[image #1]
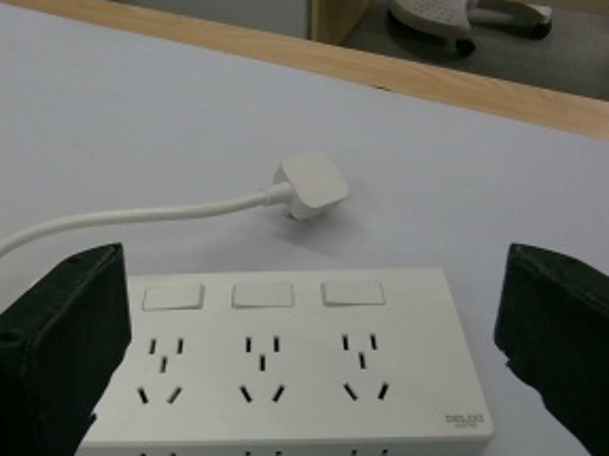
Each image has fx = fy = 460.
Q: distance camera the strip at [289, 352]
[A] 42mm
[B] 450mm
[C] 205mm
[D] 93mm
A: C
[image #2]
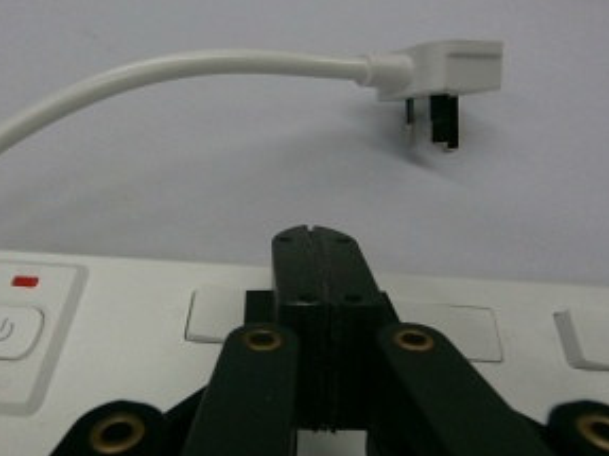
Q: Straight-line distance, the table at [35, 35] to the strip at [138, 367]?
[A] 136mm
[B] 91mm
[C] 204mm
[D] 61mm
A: C
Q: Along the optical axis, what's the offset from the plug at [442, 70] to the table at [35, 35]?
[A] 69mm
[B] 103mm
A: A
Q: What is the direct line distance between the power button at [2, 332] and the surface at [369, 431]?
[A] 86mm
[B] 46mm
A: A
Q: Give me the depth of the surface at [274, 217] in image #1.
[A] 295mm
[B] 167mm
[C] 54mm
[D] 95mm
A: A
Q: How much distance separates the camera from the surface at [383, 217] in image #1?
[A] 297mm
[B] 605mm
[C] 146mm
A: A
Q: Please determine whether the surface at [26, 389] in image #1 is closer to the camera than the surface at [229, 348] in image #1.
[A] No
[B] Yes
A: B
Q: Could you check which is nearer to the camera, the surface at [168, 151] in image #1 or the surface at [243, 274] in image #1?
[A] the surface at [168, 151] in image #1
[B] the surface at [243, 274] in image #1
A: B
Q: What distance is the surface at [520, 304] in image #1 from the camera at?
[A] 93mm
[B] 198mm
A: A
